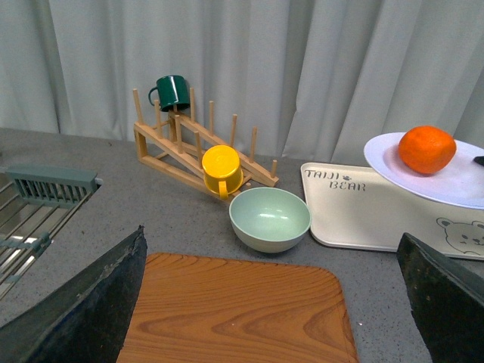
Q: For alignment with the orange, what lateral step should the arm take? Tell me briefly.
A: It comes to 26.6 cm to the right.
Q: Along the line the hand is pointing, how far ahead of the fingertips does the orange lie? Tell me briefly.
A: 33.3 cm.
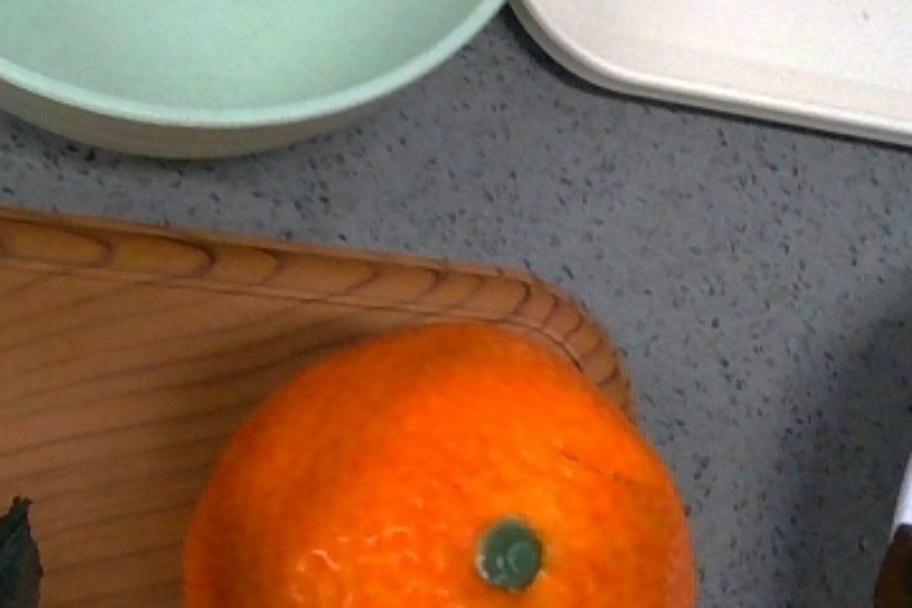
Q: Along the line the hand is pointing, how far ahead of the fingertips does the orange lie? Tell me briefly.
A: 1.5 cm.
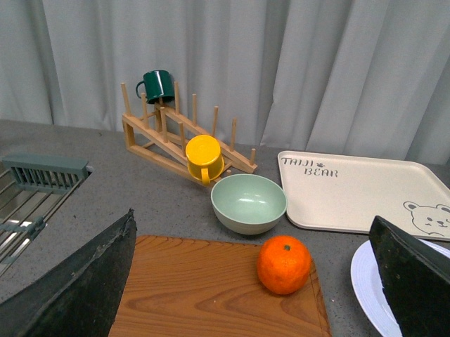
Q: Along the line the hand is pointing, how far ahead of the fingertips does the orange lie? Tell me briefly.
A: 17.3 cm.
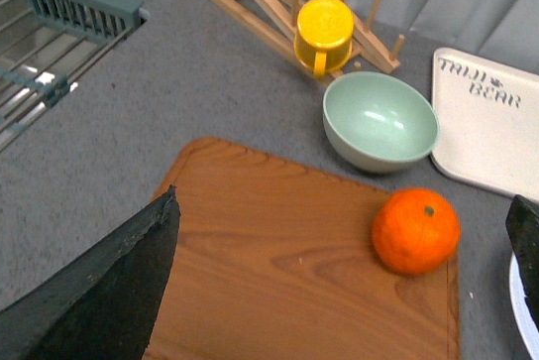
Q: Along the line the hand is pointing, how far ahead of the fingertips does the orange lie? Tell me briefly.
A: 16.8 cm.
